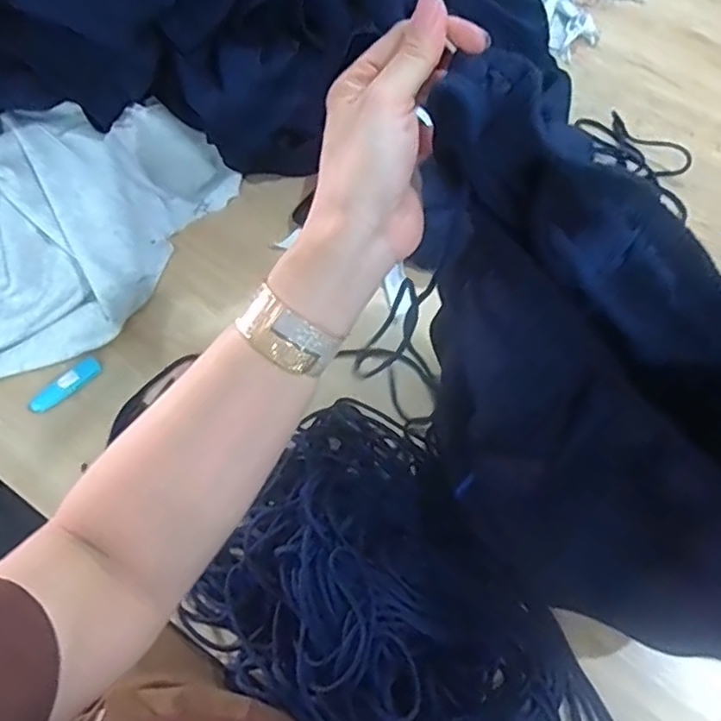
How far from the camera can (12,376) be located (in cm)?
58.7

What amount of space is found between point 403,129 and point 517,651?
0.398 meters

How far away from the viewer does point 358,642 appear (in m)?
0.415

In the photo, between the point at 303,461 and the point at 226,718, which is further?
the point at 303,461

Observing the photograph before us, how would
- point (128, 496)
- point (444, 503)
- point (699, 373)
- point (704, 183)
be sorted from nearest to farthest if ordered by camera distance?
1. point (699, 373)
2. point (128, 496)
3. point (444, 503)
4. point (704, 183)

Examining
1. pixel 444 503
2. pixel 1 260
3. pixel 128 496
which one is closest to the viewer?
pixel 128 496

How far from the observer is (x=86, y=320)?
23.42 inches

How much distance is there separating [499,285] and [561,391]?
6.9 centimetres

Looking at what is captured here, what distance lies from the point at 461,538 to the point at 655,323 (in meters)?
0.288

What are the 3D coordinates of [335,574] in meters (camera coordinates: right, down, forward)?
(-0.017, 0.147, 0.434)

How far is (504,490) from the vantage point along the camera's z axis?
0.430 metres

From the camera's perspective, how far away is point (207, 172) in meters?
0.680

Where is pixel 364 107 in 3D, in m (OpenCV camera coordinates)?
(0.002, -0.111, 0.277)

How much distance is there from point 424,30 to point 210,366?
18.4 centimetres

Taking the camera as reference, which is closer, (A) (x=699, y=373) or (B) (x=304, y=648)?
(A) (x=699, y=373)

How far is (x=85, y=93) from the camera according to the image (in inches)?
23.57

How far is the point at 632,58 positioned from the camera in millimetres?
730

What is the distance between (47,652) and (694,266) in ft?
0.988

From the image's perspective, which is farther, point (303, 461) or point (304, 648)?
point (303, 461)

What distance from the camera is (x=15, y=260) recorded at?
0.581 meters

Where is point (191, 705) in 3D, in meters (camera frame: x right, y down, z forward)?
(-0.117, 0.240, 0.440)

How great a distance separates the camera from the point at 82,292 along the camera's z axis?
60.4 centimetres

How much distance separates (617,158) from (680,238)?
18.25 inches
